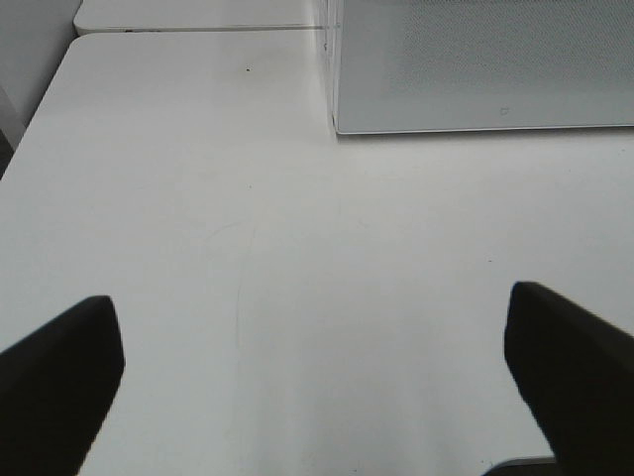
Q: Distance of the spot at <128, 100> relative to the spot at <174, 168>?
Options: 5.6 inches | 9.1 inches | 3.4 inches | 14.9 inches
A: 5.6 inches
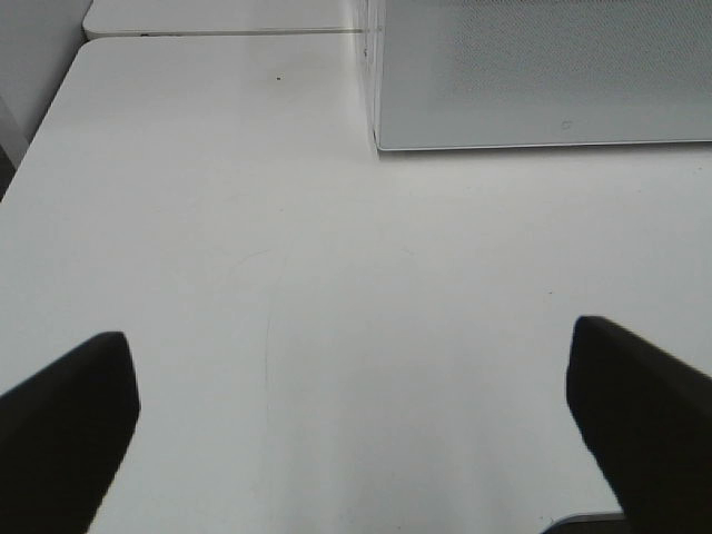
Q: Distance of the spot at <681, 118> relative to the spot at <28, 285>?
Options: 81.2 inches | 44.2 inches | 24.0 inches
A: 24.0 inches
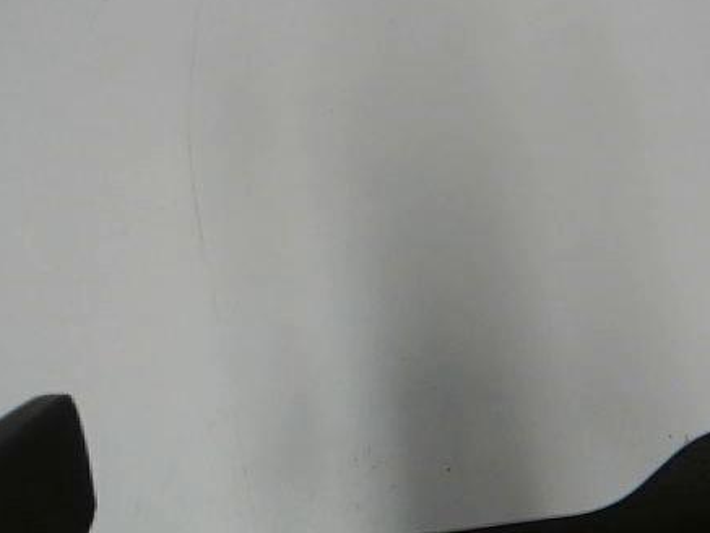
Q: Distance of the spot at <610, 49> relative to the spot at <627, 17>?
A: 0.7 inches.
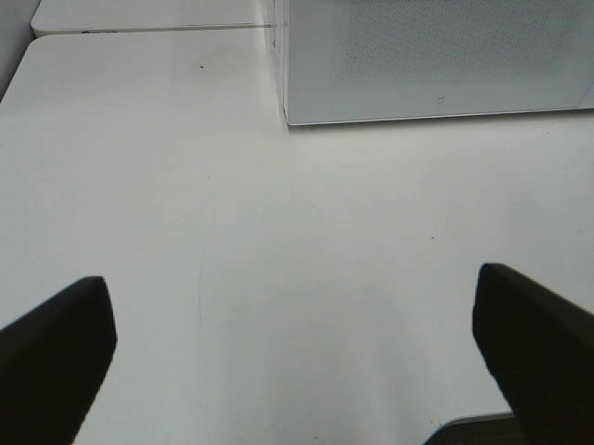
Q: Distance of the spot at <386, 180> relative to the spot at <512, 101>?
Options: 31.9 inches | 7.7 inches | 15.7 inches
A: 7.7 inches
